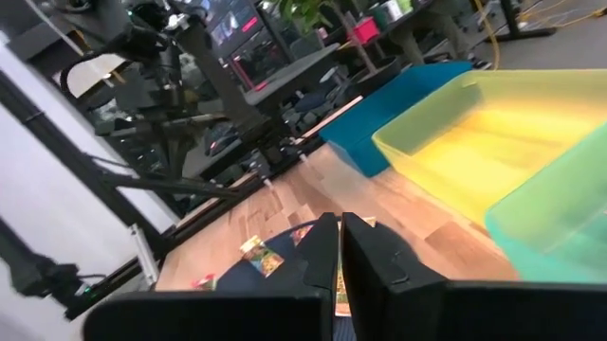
How far is the point at 20,184 from me, looking through this camera, in cm? Format: JSON
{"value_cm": 278.0}

How far is the point at 255,266 from me, looking through this camera, in cm? Format: JSON
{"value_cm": 46.7}

How far is the point at 64,183 from me, looking through this camera, in cm? Format: JSON
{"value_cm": 306.3}

How far is the point at 510,129 from me, looking through this camera, in cm? Format: JSON
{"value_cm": 41.1}

How far is the point at 263,148 from me, looking through this camera, in cm? Format: JSON
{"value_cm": 75.8}

